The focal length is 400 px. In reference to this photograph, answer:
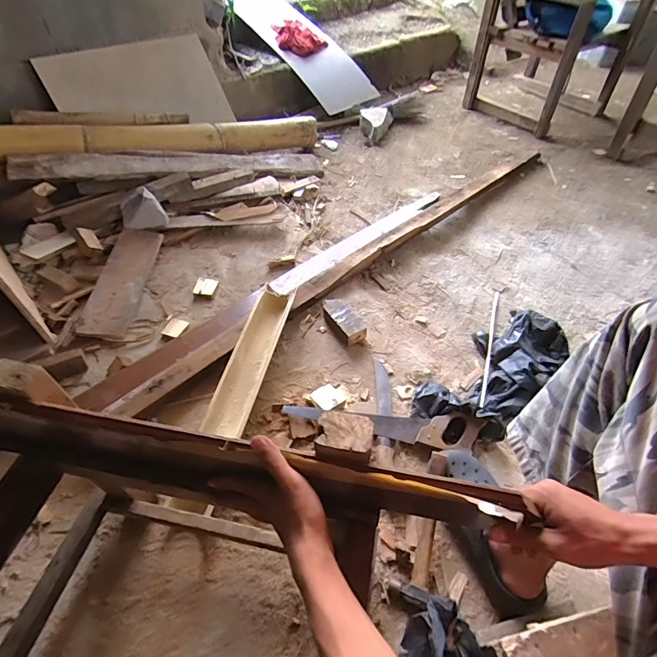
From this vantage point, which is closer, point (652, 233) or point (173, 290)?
point (173, 290)

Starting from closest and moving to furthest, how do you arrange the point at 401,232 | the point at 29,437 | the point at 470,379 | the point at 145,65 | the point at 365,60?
the point at 29,437 < the point at 470,379 < the point at 401,232 < the point at 145,65 < the point at 365,60

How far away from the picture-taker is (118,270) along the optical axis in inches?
46.28

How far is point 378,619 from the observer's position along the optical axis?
2.147ft

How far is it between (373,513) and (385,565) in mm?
313

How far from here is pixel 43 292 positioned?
116.1 cm

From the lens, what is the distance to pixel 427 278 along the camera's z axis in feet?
4.14

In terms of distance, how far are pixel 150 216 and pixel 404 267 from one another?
0.83 metres

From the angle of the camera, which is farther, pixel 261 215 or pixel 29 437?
pixel 261 215

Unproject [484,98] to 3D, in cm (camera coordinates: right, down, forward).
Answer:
(85.2, -125.6, 215.4)

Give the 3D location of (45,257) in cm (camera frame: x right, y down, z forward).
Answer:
(-85.8, -21.5, 122.5)

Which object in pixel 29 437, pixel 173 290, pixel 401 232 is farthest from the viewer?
pixel 401 232

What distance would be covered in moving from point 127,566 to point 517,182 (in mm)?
1780

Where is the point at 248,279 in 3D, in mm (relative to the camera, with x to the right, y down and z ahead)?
(-241, -149, 1209)

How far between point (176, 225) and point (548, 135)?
1813mm

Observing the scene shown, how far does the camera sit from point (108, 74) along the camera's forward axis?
144.6 cm

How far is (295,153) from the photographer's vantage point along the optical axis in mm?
1678

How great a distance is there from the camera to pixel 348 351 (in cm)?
102.8

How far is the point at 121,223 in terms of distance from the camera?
1.33 m

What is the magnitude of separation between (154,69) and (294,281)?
1.07 meters

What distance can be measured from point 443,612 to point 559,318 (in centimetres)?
87.4

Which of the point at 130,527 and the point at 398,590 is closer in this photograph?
the point at 398,590

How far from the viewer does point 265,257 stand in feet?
4.16
